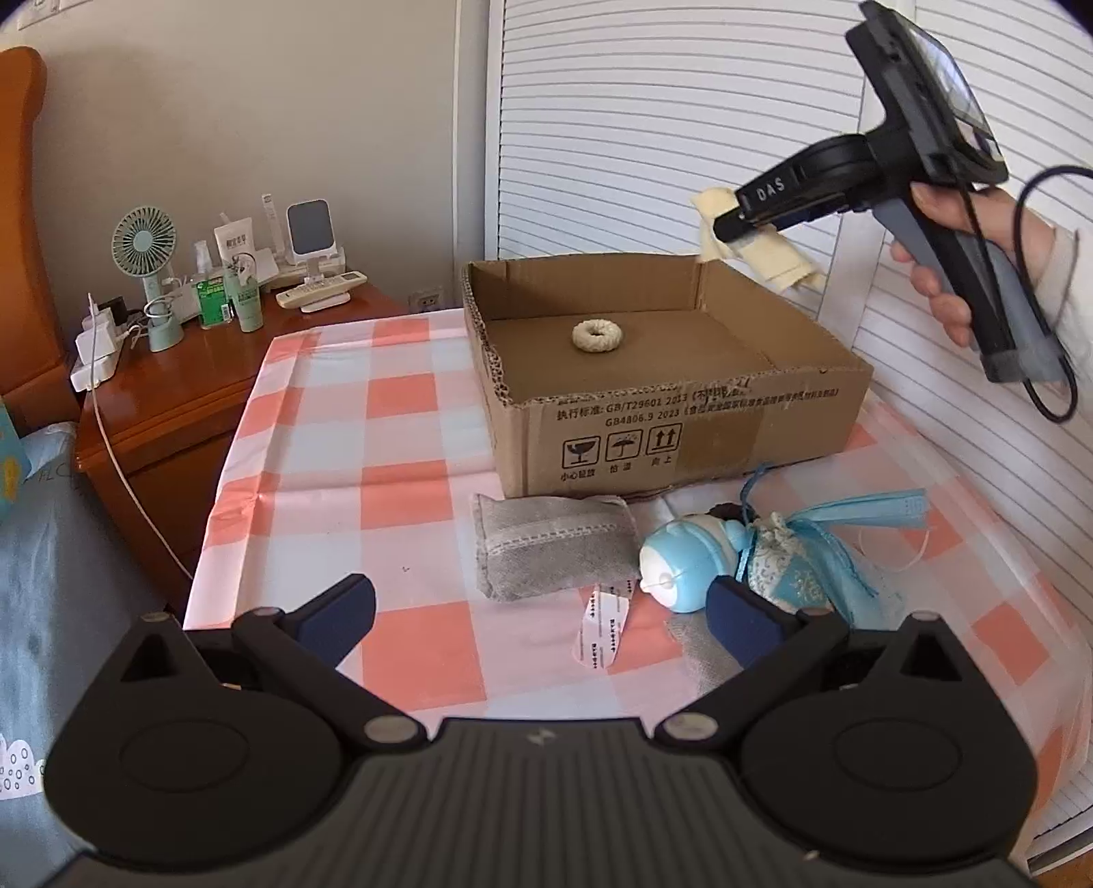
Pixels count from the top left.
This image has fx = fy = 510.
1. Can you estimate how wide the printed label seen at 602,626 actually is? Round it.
Looks like 2 cm.
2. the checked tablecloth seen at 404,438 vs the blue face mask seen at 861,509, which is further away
Farther: the checked tablecloth
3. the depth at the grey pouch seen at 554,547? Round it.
25 cm or so.
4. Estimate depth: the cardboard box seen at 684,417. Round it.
27 cm from the camera.
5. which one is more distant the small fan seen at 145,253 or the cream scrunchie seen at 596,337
That would be the small fan.
